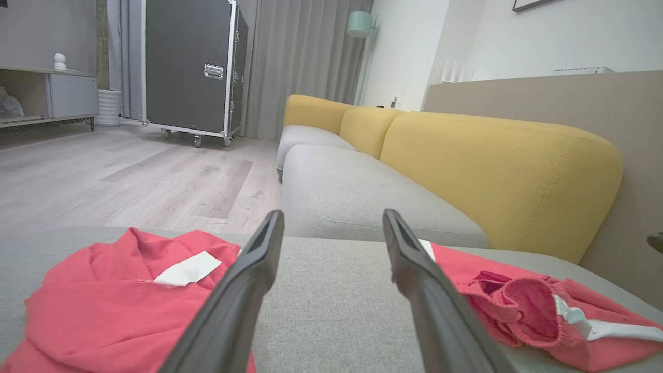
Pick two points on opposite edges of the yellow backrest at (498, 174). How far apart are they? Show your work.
Actual size ≈ 40.7 cm
Edge pixels: (487, 238), (509, 119)
Size in pixels = sqrt((509 - 487)^2 + (238 - 119)^2) = 121 px
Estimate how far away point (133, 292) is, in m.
0.202
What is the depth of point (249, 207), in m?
1.353
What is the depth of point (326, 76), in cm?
335.9
